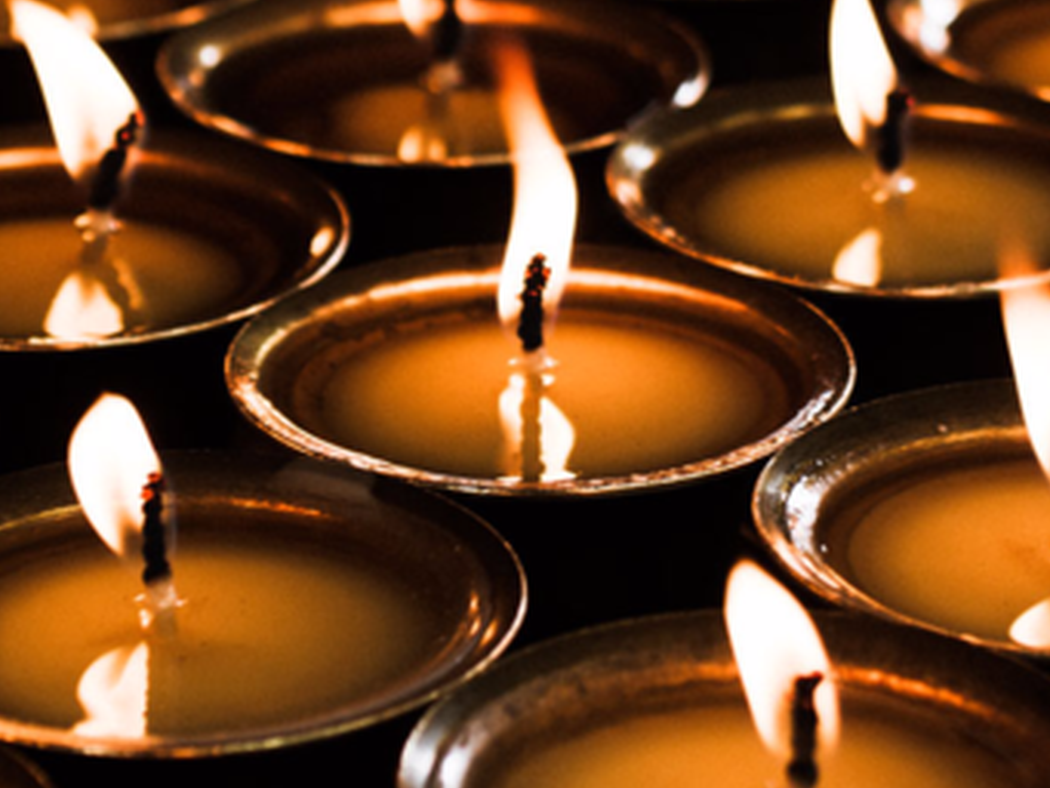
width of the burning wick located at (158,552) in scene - 0.003 m
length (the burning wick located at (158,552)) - 0.016 m
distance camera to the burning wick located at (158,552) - 0.500 m
